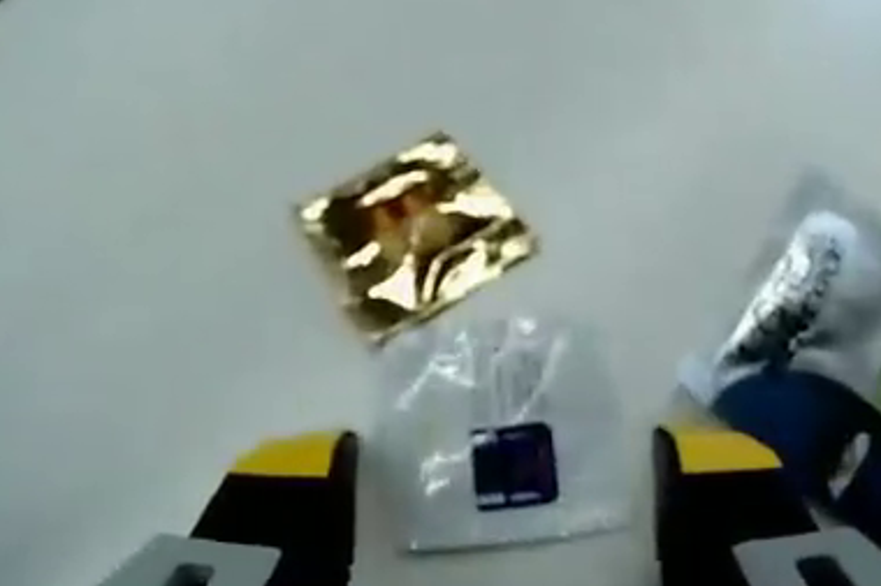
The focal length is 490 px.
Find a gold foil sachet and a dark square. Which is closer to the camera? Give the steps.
Gold foil sachet: pixel (411, 232), depth ≈ 15.9 cm
Dark square: pixel (515, 473), depth ≈ 11.6 cm
Comparison: 11.6 < 15.9
Closer: dark square
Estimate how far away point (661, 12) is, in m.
0.236
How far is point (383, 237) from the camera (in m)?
0.158
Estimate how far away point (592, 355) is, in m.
0.134
